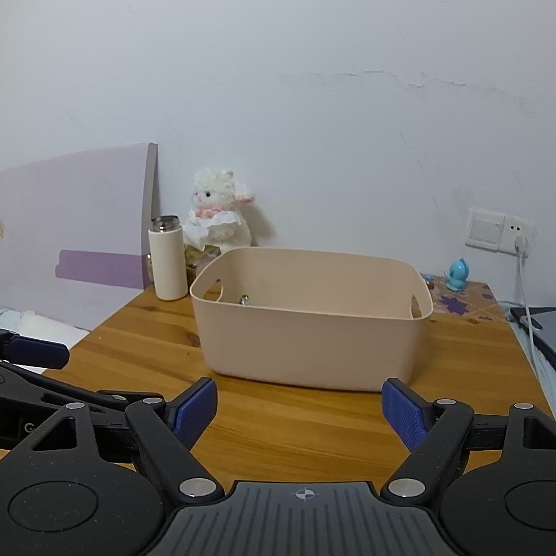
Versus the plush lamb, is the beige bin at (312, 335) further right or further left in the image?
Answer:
Right
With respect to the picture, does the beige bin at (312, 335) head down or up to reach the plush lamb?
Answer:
Up
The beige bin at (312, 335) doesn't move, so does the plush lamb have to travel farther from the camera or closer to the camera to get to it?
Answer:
Closer
